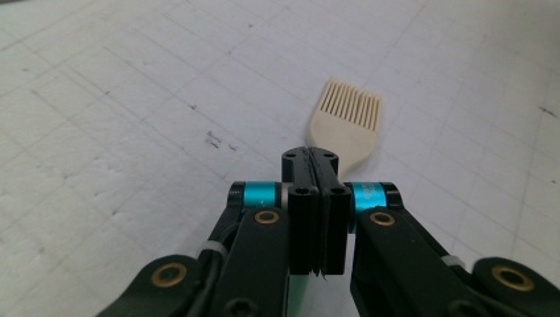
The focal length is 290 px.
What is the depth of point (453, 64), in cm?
18.2
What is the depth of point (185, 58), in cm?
15.2
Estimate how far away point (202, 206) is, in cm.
11.6
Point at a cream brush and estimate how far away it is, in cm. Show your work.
Location: (346, 122)
Edges: (312, 117), (375, 143)
Apparent size = √((375 - 312)² + (143 - 117)²) = 68 px
True size ≈ 3.4 cm
Depth = focal length × true size / apparent size = 290 × 3.4 / 68 = 14.5 cm
